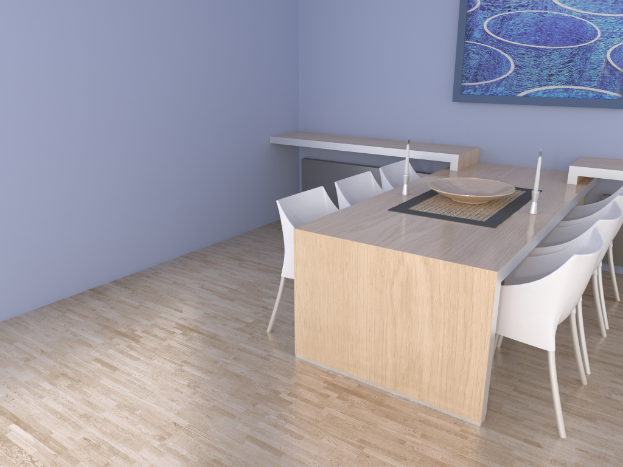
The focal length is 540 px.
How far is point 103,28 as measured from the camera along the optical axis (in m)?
3.49

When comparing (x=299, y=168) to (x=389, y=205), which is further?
(x=299, y=168)

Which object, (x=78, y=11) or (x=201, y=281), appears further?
(x=201, y=281)

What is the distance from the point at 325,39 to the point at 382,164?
126cm

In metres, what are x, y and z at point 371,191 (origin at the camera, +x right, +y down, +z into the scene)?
(0.41, -0.29, 3.69)

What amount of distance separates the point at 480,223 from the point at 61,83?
2.62 m

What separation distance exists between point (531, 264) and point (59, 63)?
2.94 m

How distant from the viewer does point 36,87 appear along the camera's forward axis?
3.20 metres

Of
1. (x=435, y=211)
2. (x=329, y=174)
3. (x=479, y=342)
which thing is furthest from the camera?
(x=329, y=174)

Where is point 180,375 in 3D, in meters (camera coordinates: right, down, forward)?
(-0.66, 0.71, 2.71)

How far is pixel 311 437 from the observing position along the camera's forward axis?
7.43 feet

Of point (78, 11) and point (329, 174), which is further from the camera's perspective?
point (329, 174)

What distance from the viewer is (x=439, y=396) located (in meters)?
2.41

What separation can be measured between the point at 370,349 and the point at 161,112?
8.03 feet

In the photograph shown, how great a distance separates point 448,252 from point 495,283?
265mm

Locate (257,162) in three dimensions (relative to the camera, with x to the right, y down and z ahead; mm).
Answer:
(-499, -650, 4945)

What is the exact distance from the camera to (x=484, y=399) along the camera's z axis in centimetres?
230

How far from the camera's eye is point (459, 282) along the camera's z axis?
222 centimetres

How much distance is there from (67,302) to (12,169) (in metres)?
0.92

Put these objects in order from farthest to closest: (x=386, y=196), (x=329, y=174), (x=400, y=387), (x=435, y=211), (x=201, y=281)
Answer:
(x=329, y=174) > (x=201, y=281) > (x=386, y=196) > (x=435, y=211) > (x=400, y=387)

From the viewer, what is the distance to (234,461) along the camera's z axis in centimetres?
213

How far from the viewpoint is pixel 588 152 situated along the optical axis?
12.9 ft

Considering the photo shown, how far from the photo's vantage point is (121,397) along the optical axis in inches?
99.7
